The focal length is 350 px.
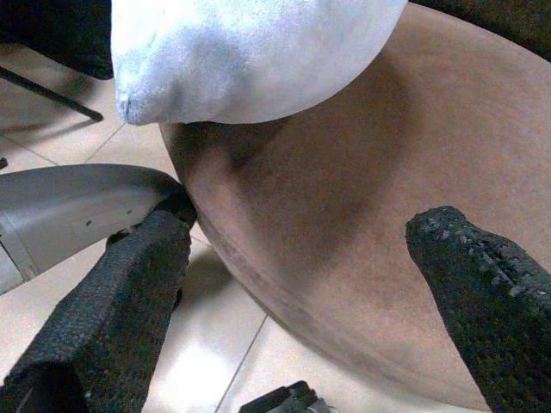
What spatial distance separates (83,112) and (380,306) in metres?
0.862

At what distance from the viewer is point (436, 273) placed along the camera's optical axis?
91 mm

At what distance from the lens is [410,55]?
443 mm

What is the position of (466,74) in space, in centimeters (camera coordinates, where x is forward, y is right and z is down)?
(43.1, 23.8, -16.3)

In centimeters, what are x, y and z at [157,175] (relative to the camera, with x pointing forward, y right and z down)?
(42.0, -14.2, -3.6)

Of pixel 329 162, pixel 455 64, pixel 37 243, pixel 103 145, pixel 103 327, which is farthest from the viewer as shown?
pixel 103 145

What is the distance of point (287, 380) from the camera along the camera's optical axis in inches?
22.31

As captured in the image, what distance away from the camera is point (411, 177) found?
356 millimetres

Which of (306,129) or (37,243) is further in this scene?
(306,129)

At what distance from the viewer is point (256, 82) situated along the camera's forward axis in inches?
6.19

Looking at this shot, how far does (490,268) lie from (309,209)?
0.279 meters

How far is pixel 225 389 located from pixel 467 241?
580 millimetres

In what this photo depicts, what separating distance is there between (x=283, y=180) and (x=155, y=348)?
0.288 meters

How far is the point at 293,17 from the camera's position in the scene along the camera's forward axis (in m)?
0.147

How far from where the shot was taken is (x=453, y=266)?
0.081m

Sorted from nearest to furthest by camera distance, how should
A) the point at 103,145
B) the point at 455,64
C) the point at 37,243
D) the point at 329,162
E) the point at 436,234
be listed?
the point at 436,234, the point at 37,243, the point at 329,162, the point at 455,64, the point at 103,145

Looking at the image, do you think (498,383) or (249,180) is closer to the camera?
(498,383)

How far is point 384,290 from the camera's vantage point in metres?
0.324

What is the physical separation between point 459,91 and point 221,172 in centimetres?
29.8

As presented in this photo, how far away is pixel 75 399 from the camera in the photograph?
0.057 m

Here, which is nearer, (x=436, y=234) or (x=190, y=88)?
(x=436, y=234)

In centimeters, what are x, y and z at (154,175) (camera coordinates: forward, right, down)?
(41.6, -14.4, -3.6)

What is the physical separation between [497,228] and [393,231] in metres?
0.102
